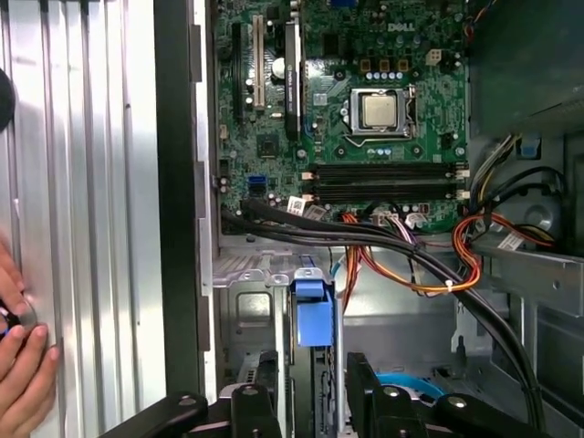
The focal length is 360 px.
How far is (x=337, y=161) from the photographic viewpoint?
13.88 inches

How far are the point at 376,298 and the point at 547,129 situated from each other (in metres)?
0.23

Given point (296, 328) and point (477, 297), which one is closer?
point (296, 328)

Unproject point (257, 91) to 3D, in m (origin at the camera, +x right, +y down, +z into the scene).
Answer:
(-0.032, -0.124, 0.337)

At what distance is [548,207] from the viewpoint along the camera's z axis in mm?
368

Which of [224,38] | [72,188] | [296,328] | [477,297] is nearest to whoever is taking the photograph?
[296,328]

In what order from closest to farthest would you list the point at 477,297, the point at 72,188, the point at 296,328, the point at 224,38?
the point at 296,328 < the point at 477,297 < the point at 224,38 < the point at 72,188

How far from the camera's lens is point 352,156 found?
0.35m

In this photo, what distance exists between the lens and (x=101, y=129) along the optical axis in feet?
1.21

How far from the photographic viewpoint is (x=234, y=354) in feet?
1.21

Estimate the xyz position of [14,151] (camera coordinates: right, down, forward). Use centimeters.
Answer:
(-28.6, -7.5, 36.7)

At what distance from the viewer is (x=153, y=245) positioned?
37.4cm

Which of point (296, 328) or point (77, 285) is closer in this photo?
point (296, 328)

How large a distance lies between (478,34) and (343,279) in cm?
27.0

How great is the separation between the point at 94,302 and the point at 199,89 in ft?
0.92

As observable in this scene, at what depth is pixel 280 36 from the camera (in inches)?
13.43

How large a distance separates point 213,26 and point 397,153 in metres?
0.22

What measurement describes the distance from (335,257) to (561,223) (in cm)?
23.9

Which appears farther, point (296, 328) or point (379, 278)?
point (379, 278)

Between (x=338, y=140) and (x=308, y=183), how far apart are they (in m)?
0.05

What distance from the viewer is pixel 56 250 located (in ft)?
1.22

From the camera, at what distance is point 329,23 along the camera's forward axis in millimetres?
349

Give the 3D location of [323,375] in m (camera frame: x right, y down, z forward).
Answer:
(0.019, 0.093, 0.221)
